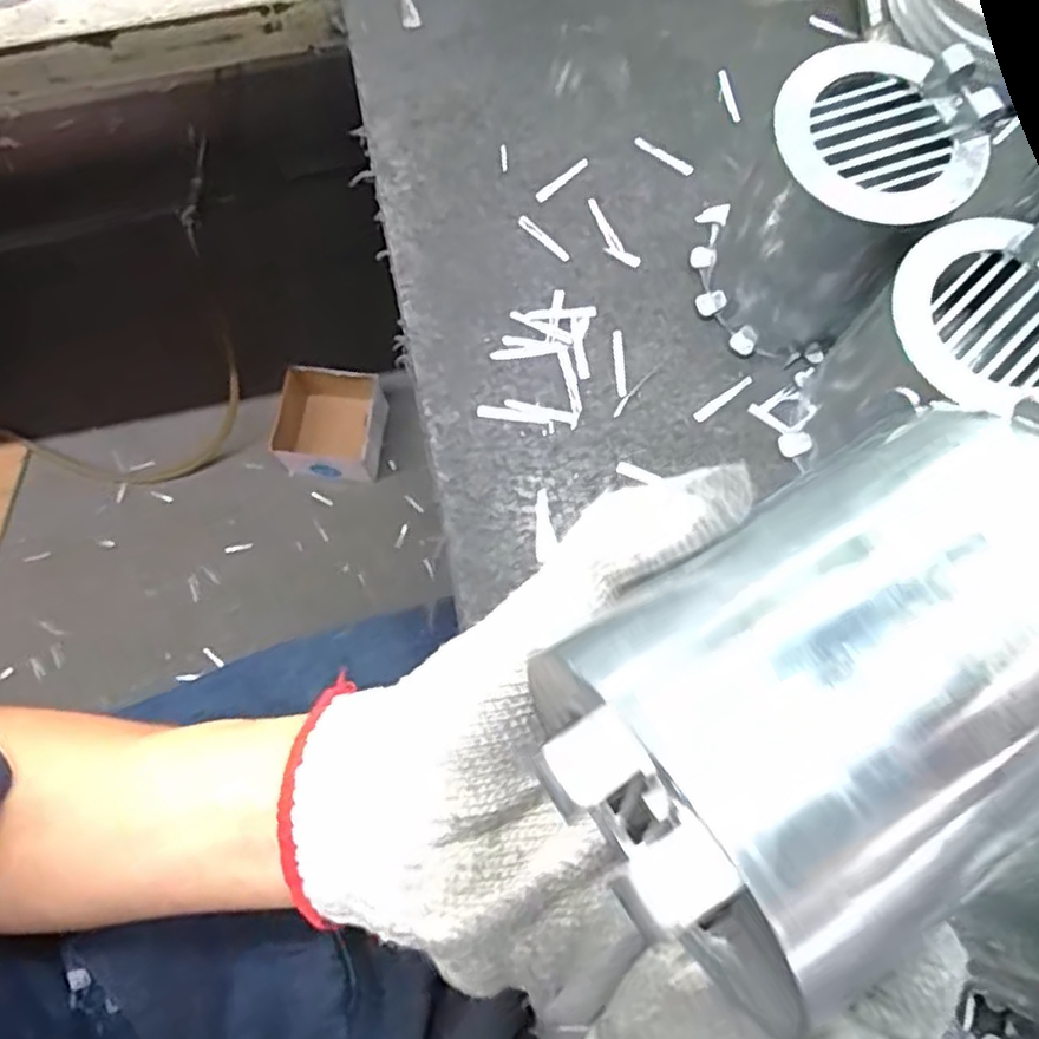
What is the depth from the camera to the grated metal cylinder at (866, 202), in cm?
38.1
